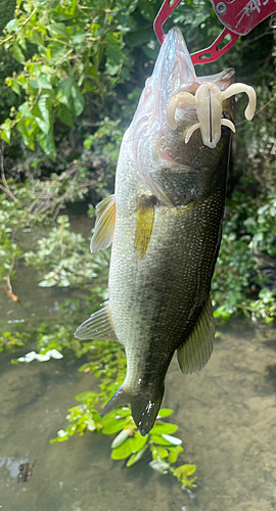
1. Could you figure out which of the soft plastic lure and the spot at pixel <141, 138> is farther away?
spot at pixel <141, 138>
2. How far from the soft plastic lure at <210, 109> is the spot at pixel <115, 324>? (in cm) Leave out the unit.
26.2
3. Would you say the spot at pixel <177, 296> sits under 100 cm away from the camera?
Yes
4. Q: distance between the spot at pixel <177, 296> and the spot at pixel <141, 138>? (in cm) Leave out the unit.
16.3
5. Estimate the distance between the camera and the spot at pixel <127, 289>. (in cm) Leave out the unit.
58.4
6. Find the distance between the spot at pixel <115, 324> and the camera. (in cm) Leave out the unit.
61.2
